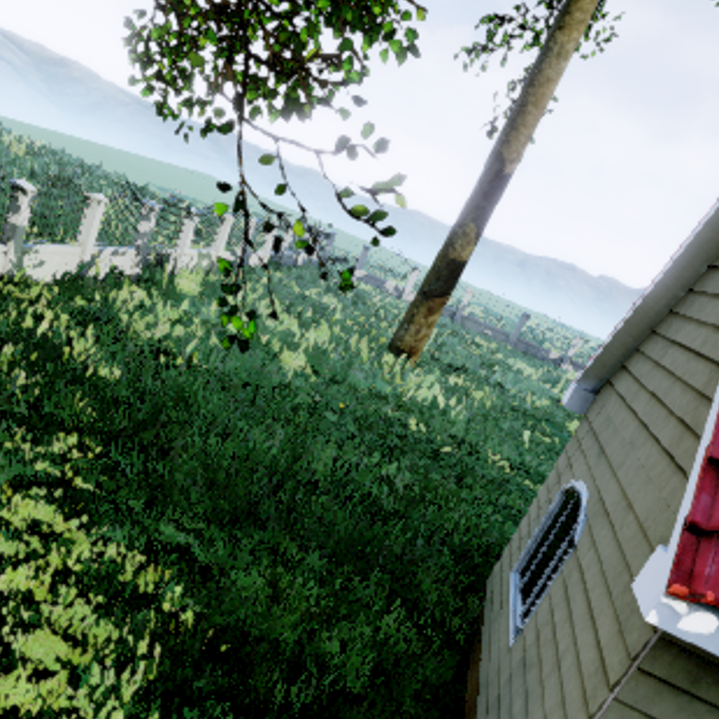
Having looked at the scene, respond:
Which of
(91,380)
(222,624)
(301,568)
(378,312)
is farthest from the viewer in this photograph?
(378,312)

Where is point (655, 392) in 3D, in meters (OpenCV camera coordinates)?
(2.78, 0.40, 7.76)

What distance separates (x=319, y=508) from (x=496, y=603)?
279 centimetres

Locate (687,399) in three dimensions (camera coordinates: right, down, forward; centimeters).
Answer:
(266, 41, 670)

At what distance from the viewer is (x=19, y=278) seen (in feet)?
55.8

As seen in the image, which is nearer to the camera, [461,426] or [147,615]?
[147,615]

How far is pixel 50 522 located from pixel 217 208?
4.33 metres

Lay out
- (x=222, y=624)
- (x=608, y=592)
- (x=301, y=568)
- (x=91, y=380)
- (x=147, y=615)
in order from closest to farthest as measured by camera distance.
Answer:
1. (x=608, y=592)
2. (x=147, y=615)
3. (x=222, y=624)
4. (x=301, y=568)
5. (x=91, y=380)

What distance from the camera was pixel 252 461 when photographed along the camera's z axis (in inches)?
451

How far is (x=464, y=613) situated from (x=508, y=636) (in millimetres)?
2115

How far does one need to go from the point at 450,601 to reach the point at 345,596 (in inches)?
82.2

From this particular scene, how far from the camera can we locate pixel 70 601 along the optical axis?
7.05 meters

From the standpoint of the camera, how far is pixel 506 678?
23.5 feet

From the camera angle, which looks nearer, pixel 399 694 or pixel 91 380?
pixel 399 694

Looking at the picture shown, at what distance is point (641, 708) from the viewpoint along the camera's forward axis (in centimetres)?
466

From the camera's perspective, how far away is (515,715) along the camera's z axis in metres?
6.24

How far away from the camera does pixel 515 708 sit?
6349 millimetres

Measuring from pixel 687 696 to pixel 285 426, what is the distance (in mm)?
10702

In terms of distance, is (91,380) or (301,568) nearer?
(301,568)

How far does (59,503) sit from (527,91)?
1971 centimetres

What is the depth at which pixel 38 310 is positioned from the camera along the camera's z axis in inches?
596

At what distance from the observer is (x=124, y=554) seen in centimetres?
792

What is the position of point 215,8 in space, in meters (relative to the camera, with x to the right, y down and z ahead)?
(-1.84, -4.15, 9.88)
